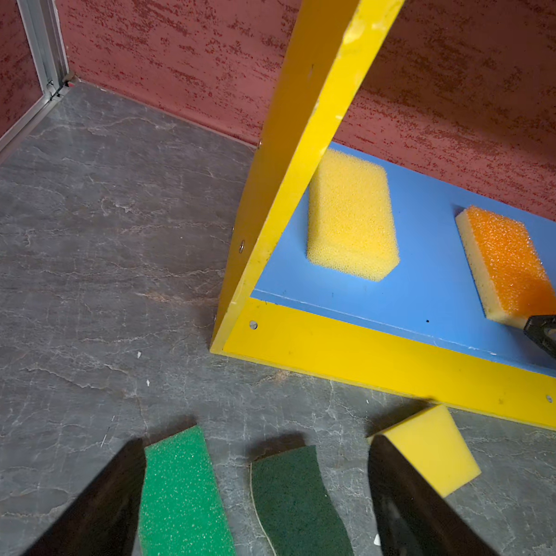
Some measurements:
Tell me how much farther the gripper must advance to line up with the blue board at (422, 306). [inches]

6.6 in

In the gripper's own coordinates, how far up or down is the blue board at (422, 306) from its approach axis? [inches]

Down: 2.2 in

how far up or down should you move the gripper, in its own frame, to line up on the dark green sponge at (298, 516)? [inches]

Down: 8.2 in

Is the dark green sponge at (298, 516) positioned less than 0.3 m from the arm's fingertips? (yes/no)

Yes

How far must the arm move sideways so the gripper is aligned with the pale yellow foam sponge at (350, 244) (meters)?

Right: 0.074 m

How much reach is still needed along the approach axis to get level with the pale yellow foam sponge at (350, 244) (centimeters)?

16.7 cm

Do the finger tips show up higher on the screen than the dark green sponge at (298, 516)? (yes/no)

Yes

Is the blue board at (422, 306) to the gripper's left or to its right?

Right

